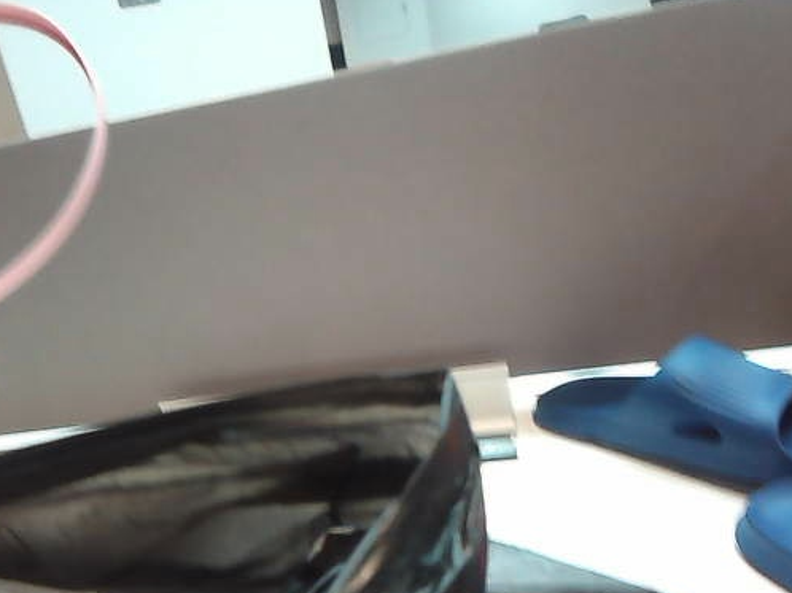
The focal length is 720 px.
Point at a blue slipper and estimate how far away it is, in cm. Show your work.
Pixel: (718, 415)
Endpoints: (681, 469), (719, 343)
Size in pixels = √((719 − 681)² + (469 − 343)²) = 132 px
Real size ≈ 10.4 cm
Depth = focal length × real size / size in pixels = 720 × 10.4 / 132 = 56.7 cm
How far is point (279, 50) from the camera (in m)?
2.270
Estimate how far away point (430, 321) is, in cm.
73.3
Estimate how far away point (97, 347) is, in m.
0.807
